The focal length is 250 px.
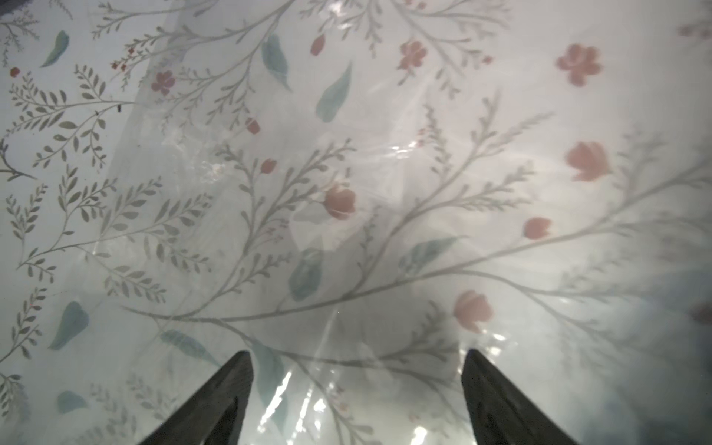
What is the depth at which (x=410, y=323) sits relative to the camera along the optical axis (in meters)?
0.110

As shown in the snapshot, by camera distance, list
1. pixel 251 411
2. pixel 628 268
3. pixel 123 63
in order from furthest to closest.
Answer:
pixel 123 63
pixel 251 411
pixel 628 268

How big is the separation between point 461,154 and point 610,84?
6.4cm

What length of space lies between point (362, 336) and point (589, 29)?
15.9 cm

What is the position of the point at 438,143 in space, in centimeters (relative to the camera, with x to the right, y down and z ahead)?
(3.8, -3.3, 11.4)

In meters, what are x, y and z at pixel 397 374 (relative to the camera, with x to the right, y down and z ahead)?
(0.018, 0.063, 0.109)

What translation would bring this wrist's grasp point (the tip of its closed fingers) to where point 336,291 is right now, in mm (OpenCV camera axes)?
(-9, -19, 22)

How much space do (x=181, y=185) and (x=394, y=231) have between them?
0.390 ft

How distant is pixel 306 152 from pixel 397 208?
0.053 m

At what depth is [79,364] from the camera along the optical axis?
141 mm

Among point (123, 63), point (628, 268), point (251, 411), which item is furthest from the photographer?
point (123, 63)

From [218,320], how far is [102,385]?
0.080 m

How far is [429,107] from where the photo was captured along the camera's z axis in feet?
0.381

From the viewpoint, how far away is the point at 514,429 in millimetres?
65

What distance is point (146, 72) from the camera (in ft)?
0.488

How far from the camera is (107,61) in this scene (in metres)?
0.155

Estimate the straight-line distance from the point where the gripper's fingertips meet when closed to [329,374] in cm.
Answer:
2.8

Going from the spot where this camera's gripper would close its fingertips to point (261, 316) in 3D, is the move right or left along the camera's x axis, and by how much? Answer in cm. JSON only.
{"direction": "left", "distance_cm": 4.6}

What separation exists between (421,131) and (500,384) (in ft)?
0.312

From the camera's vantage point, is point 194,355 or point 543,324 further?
point 194,355

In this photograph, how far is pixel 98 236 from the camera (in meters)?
0.146

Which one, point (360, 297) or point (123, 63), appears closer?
point (360, 297)

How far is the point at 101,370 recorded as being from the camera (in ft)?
0.453

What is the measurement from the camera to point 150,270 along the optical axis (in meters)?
0.137

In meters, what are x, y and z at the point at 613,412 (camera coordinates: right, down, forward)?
(0.098, 0.068, 0.094)

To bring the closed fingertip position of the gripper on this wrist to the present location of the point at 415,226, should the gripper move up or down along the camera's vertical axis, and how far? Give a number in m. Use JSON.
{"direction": "up", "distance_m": 0.048}

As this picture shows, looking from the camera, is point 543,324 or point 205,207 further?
point 205,207
